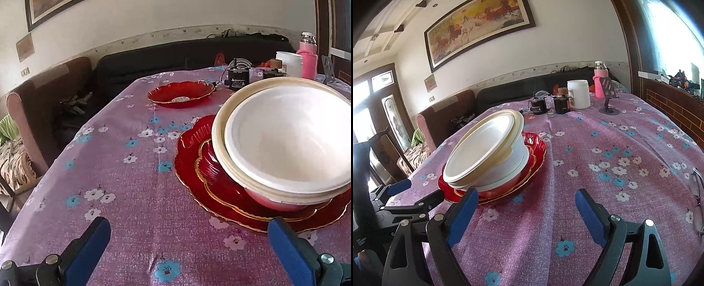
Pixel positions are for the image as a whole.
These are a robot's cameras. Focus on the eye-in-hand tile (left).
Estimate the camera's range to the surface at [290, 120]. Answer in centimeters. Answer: The depth is 17 cm.
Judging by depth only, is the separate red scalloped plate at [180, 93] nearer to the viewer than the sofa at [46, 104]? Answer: yes
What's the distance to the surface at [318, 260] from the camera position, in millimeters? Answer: 52 mm or so.
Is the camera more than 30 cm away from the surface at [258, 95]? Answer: no
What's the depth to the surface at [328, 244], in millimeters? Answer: The depth is 113 mm.
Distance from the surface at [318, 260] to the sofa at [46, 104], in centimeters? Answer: It's about 145 cm.
